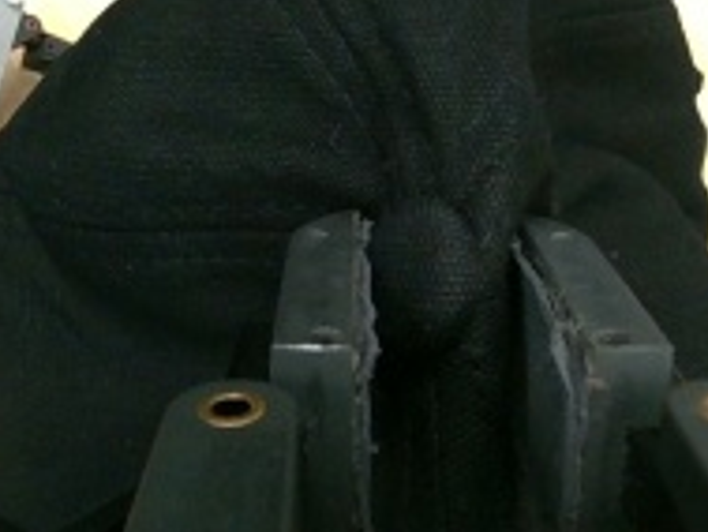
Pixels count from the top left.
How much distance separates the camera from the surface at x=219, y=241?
11.5 centimetres.
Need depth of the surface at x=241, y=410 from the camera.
7.3 centimetres.
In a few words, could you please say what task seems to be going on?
Gripping or handling dark fabric
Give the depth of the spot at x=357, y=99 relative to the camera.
10.4 centimetres.
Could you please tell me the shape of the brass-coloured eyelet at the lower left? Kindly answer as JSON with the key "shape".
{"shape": "round ring"}
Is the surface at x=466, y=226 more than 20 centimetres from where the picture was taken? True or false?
False.
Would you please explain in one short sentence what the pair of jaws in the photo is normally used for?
They are normally used for gripping and holding objects.
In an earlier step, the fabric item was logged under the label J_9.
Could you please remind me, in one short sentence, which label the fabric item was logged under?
The fabric item was logged under the label J_9.
